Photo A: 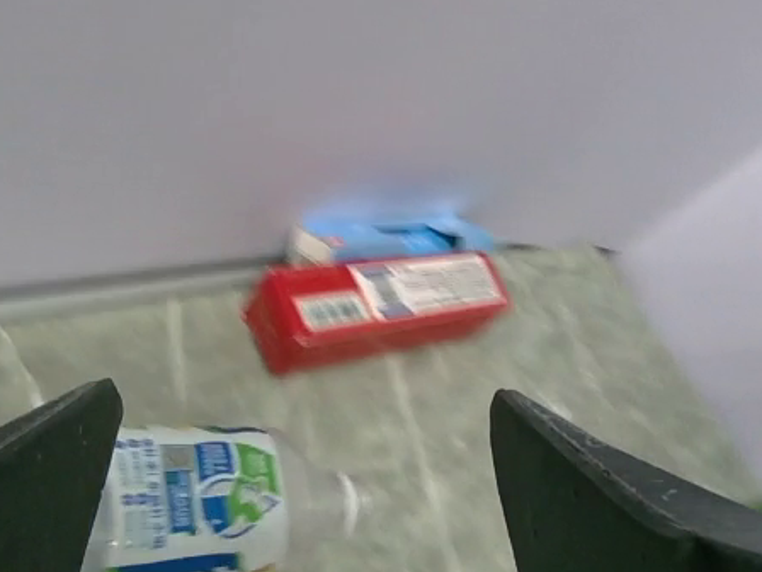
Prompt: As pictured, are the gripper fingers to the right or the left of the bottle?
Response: Right

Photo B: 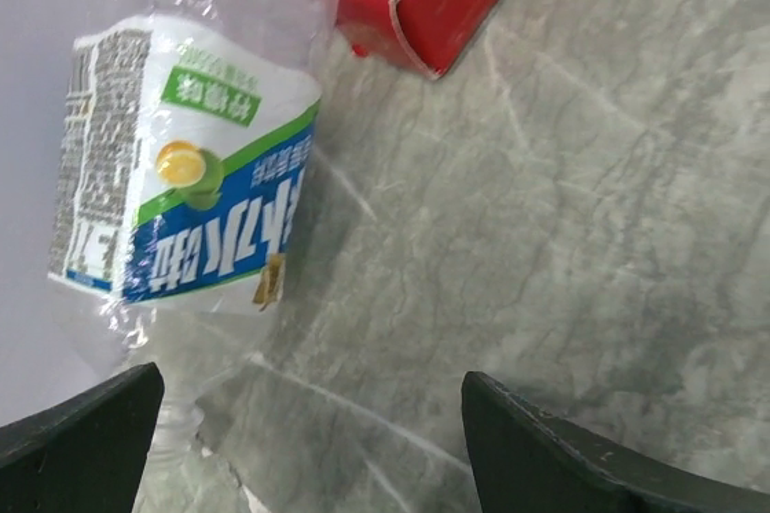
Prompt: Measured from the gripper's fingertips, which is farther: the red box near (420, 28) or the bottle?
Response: The red box

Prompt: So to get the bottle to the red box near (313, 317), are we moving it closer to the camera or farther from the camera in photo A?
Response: Farther

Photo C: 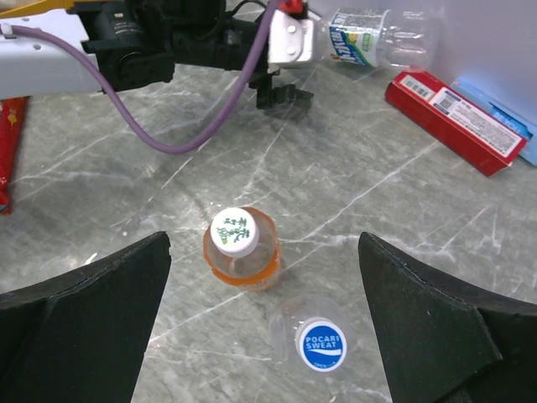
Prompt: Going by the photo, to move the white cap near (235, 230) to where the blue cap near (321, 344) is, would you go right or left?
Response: Right

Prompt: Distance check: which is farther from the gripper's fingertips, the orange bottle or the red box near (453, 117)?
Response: The red box

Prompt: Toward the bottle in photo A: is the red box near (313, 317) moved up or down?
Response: Down

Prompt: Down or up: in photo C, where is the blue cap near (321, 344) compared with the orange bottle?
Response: Down

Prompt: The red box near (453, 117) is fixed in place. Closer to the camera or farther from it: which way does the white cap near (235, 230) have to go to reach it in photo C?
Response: Farther

